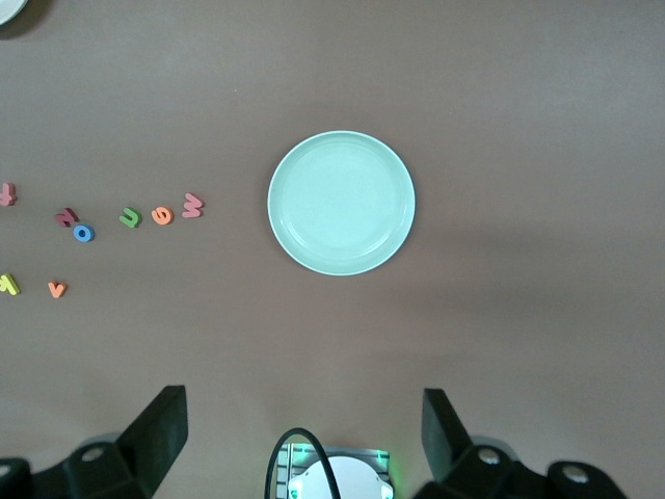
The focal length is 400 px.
The TCP reaches the round mint-green shallow plate seen at column 340, row 192 after a tool-frame translation of 2.2 cm right, 9.4 cm up and 40.9 cm forward.
